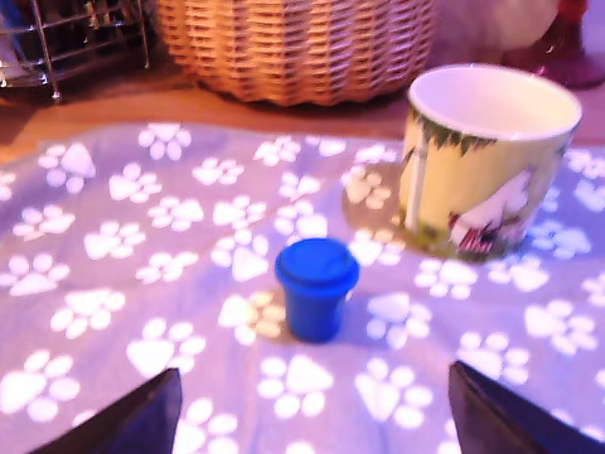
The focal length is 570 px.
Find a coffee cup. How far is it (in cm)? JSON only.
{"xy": [487, 158], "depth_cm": 26.0}
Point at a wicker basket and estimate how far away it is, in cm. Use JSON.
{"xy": [294, 19], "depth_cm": 38.2}
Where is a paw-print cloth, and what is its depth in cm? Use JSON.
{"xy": [136, 363], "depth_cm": 24.3}
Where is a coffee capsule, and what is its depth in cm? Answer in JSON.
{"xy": [316, 286], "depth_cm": 23.1}
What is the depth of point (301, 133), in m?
0.42
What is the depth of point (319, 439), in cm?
21.8
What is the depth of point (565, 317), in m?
0.27
